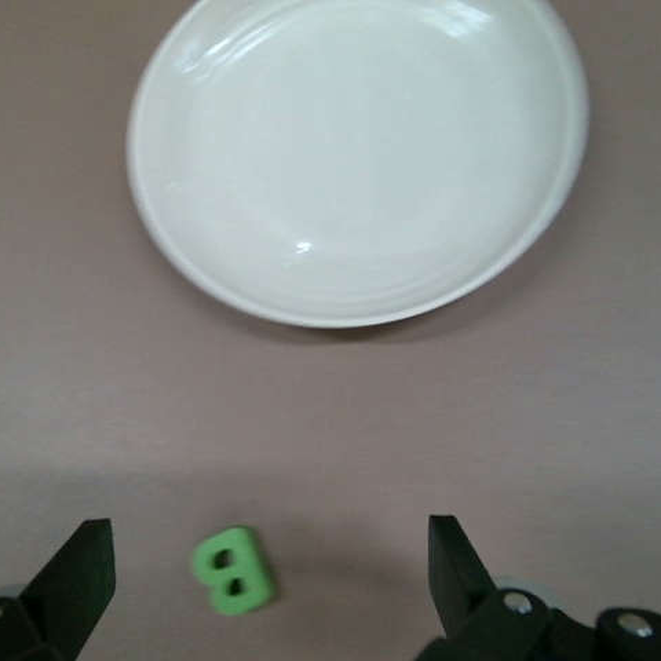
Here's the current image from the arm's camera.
Q1. gripper aperture needed for the green letter located at 227,563?
A1. 2.5 cm.

